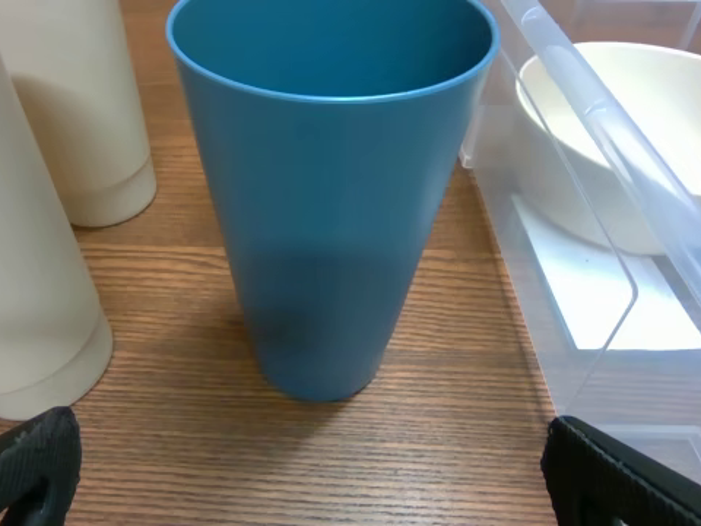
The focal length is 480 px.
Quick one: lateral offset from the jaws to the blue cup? With respect to the gripper tips, the lateral displacement of the blue cup is 0.7cm to the right.
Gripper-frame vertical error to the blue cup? Measured in the wrist cam image, the blue cup's vertical distance from the end effector's aim line is 5.5cm up.
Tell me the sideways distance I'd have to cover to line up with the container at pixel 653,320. The horizontal offset in the image from the tool tip to the container at pixel 653,320 is 11.1cm to the right.
